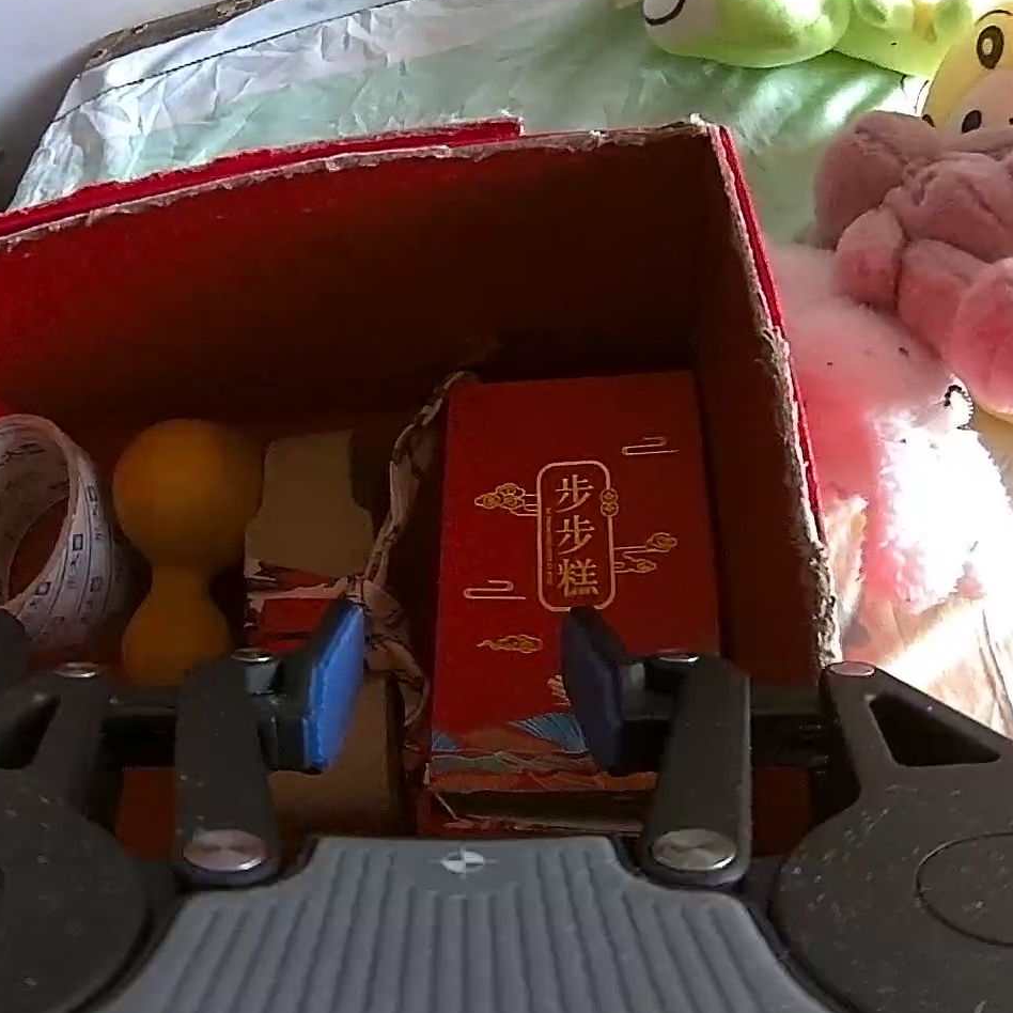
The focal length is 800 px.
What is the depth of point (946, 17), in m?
0.295
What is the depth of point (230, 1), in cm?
50.6
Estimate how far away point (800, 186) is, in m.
0.338
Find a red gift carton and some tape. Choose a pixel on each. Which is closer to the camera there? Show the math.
Red gift carton: pixel (575, 497), depth ≈ 23.7 cm
Tape: pixel (12, 468), depth ≈ 28.8 cm
Compare the depths: 23.7 < 28.8
Closer to the camera: red gift carton
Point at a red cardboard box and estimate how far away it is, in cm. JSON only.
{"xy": [106, 314], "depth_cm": 24.9}
